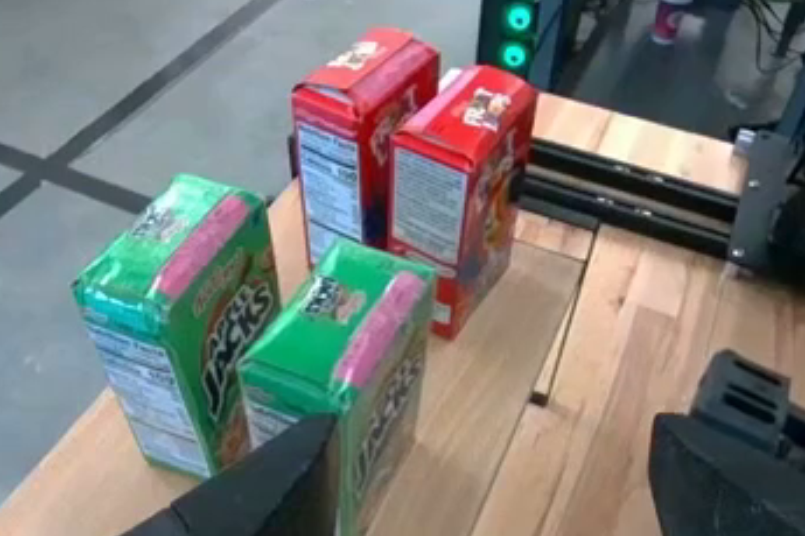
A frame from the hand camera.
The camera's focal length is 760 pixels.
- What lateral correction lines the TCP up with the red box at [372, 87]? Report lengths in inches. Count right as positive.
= -1.6
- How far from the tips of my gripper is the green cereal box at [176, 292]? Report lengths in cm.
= 19.0
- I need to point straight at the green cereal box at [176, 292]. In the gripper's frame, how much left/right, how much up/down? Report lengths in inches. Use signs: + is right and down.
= -4.0, 1.1
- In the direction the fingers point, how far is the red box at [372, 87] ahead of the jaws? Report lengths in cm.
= 27.4
